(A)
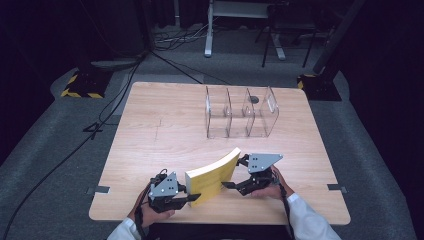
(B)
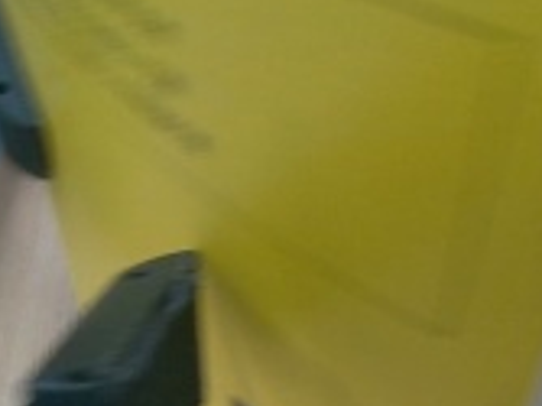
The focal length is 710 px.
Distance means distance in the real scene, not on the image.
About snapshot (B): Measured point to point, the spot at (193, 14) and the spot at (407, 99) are 3 centimetres apart.
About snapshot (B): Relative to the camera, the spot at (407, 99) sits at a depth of 7 centimetres.
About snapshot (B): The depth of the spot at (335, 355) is 10 centimetres.
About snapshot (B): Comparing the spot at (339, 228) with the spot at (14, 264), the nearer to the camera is the spot at (339, 228).
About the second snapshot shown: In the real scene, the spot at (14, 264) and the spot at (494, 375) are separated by 20 centimetres, point to point.
